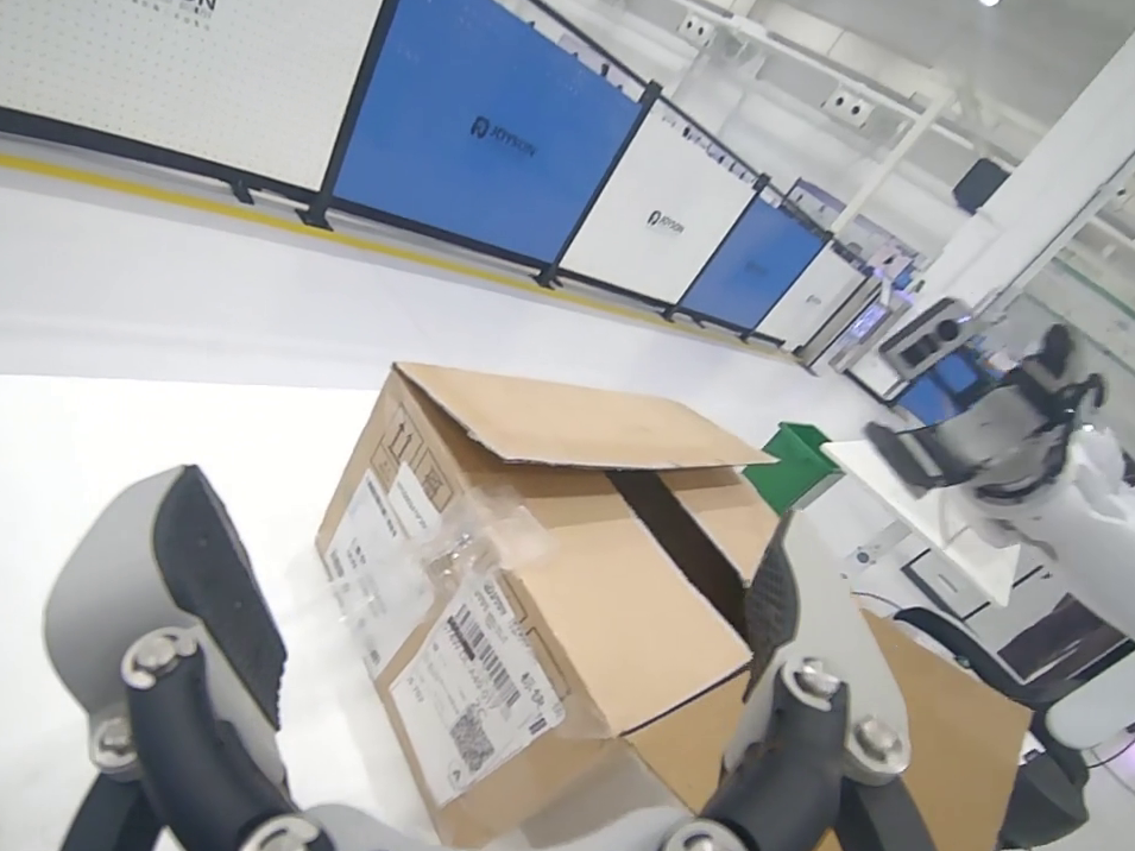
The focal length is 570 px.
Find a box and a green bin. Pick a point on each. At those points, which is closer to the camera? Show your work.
Box: pixel (540, 560), depth: about 27.6 cm
Green bin: pixel (804, 468), depth: about 197.3 cm
Compare the depths: 27.6 < 197.3
Answer: box
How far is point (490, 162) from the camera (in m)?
2.711
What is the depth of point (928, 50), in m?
4.785
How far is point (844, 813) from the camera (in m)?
0.080
